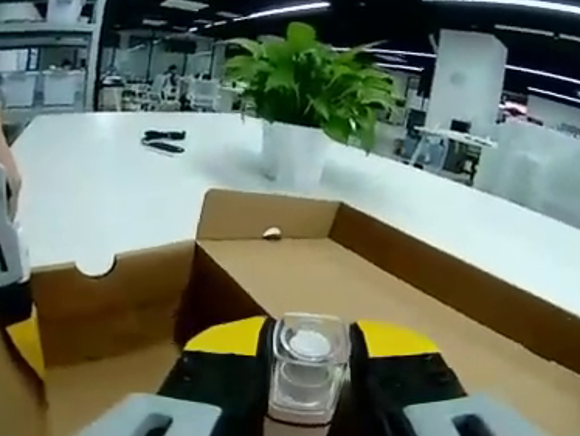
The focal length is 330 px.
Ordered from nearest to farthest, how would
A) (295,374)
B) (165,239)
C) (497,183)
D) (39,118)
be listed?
(295,374), (165,239), (497,183), (39,118)

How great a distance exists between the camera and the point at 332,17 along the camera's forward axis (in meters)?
4.520

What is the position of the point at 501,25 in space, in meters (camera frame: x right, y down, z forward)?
(3.174, -2.751, 3.466)

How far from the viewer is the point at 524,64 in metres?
3.735

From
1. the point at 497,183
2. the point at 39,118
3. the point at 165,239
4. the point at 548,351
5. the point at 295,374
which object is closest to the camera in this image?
the point at 295,374

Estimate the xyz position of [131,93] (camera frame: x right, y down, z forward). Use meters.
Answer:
(-2.716, -2.009, 4.757)

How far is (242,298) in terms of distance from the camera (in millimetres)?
189

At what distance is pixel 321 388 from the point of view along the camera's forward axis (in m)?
0.100

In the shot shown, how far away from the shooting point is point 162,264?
8.54 inches

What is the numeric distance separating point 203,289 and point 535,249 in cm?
61.1

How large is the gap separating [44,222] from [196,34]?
5455 millimetres

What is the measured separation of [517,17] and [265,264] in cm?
496.0

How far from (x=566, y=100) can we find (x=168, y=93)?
255.66 inches

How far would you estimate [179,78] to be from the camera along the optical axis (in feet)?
15.953

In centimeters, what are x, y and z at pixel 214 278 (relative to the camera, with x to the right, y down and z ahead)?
(-5.0, 4.1, 21.3)

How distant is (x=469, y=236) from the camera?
0.539 m

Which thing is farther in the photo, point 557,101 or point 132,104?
point 132,104

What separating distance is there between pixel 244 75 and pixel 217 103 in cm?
467.7

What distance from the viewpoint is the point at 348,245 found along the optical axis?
31.6 cm

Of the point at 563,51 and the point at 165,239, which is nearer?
the point at 165,239

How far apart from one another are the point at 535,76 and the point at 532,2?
197.0cm

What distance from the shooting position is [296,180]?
0.716 m

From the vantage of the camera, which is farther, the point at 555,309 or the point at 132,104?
the point at 132,104
